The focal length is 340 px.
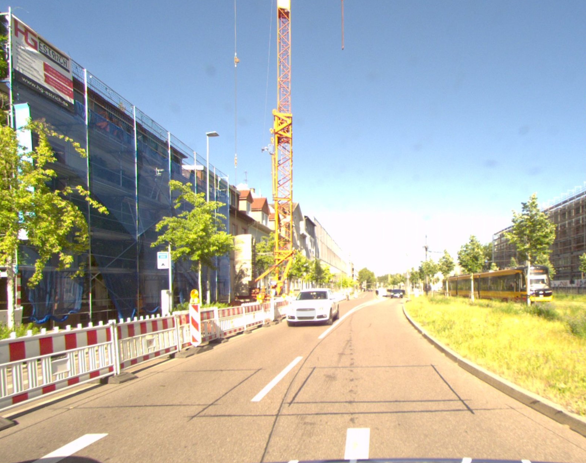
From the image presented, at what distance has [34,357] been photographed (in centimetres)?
530

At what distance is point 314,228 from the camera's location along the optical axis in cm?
7133

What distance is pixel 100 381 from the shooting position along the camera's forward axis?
622cm

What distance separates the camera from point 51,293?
14.6 m

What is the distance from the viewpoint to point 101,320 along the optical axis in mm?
16522

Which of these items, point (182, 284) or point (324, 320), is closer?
point (324, 320)

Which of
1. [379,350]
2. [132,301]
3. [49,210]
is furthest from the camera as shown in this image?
[132,301]

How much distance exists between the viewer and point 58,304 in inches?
505

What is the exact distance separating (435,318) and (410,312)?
4716 millimetres

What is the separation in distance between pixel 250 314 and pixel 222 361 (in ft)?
16.9

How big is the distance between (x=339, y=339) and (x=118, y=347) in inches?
239

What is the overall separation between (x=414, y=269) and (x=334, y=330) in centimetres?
5511

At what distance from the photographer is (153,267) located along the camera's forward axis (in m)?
20.1

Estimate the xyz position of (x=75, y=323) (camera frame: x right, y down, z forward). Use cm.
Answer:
(-875, 393, 1525)

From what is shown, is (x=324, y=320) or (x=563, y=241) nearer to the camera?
(x=324, y=320)

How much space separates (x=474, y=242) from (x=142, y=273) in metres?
22.8

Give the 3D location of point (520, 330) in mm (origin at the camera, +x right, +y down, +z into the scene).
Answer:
(6147, 2590, 7873)

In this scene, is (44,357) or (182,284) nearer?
(44,357)

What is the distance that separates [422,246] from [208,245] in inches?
1595

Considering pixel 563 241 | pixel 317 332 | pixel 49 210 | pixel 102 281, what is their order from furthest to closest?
1. pixel 563 241
2. pixel 102 281
3. pixel 317 332
4. pixel 49 210

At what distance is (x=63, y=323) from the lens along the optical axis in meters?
12.8

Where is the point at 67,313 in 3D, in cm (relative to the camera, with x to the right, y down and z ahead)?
(-773, 299, 1312)

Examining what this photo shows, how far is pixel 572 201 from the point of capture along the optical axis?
66740 mm
